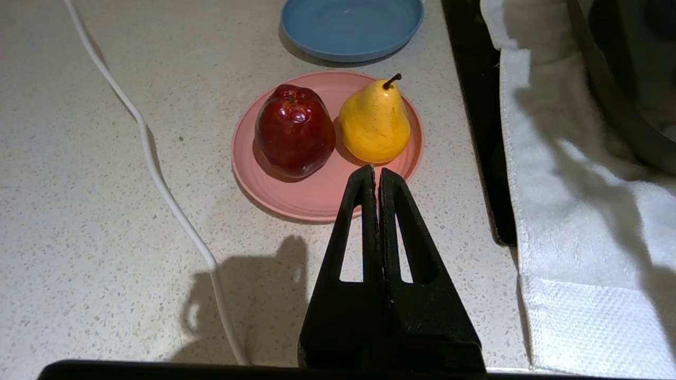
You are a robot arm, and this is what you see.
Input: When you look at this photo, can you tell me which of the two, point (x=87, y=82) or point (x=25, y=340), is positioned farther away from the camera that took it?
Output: point (x=87, y=82)
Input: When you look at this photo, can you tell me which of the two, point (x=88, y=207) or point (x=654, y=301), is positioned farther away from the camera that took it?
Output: point (x=88, y=207)
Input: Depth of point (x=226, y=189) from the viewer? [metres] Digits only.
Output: 0.346
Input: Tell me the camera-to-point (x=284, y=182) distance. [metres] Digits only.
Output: 0.338
